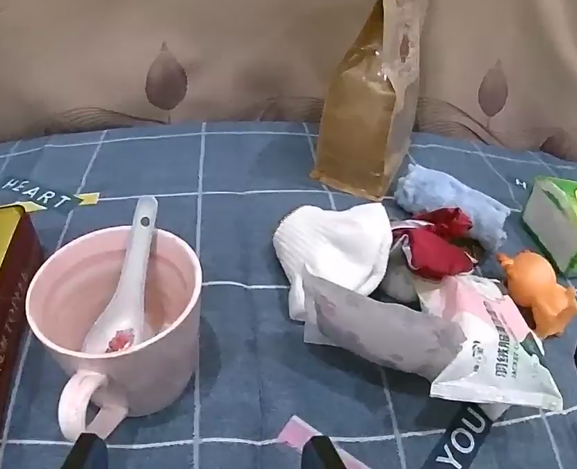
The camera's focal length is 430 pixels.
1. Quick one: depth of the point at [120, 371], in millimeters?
183 millimeters.
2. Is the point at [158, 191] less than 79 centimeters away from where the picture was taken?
Yep.
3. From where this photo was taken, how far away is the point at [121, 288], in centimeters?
24.2 centimeters.
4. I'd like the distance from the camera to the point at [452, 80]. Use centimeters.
54.0 centimeters.
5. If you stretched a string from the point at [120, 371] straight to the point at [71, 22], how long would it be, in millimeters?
432 millimeters.
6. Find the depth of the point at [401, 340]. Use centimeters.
22.8 centimeters.
